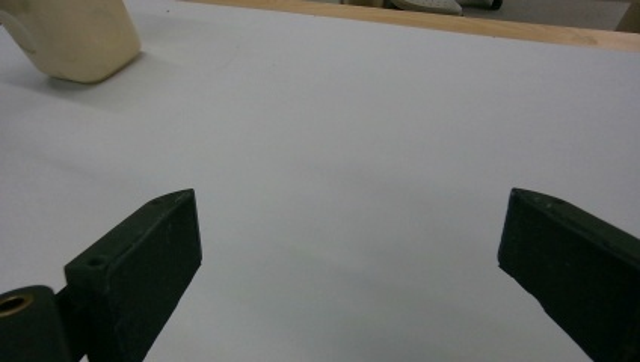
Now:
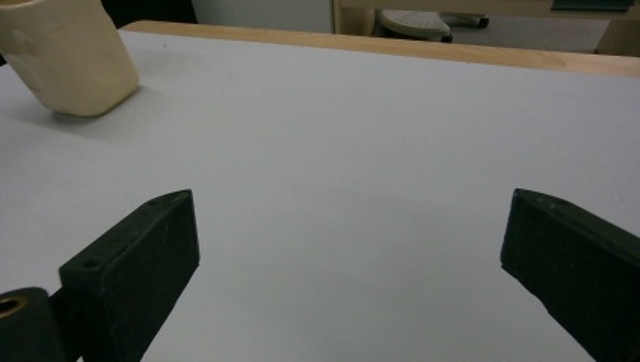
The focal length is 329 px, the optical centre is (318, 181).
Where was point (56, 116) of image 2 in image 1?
[52, 81]
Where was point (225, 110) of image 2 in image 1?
[233, 80]
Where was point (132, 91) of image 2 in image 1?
[133, 57]
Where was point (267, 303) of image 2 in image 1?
[280, 285]
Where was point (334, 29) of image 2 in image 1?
[342, 2]
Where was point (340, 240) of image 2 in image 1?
[357, 220]
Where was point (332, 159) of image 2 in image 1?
[348, 134]
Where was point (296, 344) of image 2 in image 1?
[311, 330]
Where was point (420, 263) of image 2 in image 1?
[444, 247]
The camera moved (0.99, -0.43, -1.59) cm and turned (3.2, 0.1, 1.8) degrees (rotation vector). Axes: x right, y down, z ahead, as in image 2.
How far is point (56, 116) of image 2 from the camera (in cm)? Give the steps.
Match in image 1: (52, 81)
Lens distortion: small
Corrected for the turn = (52, 81) rotated by (-3.2, -0.1, -1.8) degrees = (52, 109)
Disparity in y = 109 - 116 = -7 px, too small to triangulate
Estimated depth: about 34.6 cm
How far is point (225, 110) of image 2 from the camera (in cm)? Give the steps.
Match in image 1: (233, 80)
Lens distortion: small
Corrected for the turn = (233, 80) rotated by (-3.2, -0.1, -1.8) degrees = (231, 102)
Disparity in y = 102 - 110 = -8 px, too small to triangulate
Estimated depth: about 32.6 cm
